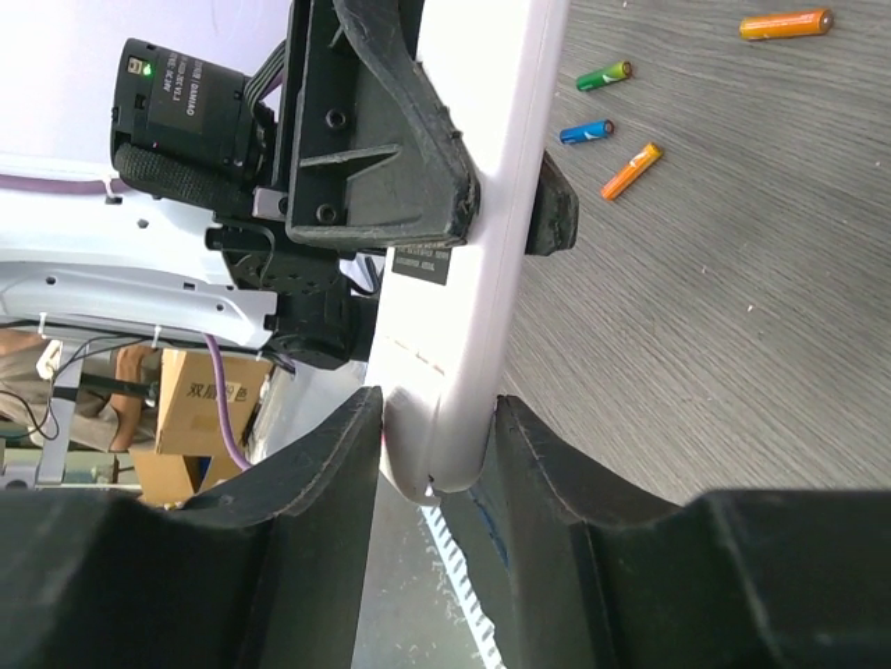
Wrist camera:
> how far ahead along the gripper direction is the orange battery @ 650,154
20.7 centimetres
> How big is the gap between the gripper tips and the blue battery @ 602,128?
27.8 centimetres
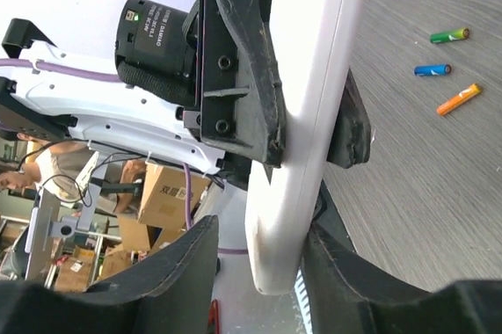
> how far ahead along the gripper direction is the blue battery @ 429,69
25.1 centimetres
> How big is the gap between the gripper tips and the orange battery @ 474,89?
28.3 centimetres
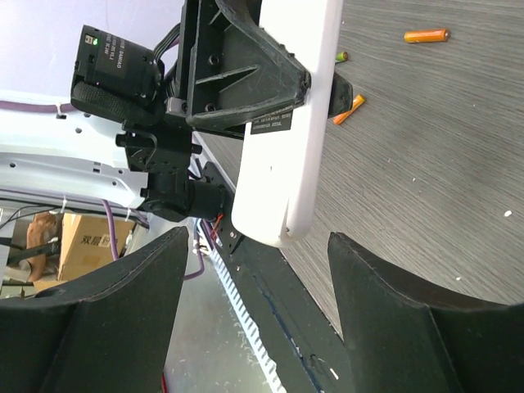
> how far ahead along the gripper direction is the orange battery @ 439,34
22.2 centimetres
